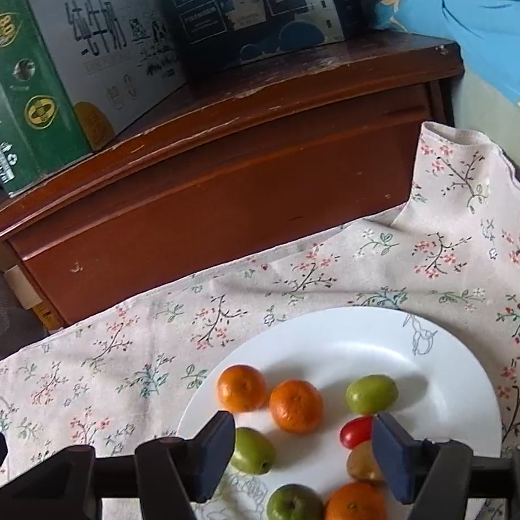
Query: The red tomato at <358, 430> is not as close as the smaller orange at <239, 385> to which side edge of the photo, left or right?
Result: left
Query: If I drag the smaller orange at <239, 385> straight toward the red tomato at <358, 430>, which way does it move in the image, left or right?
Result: right
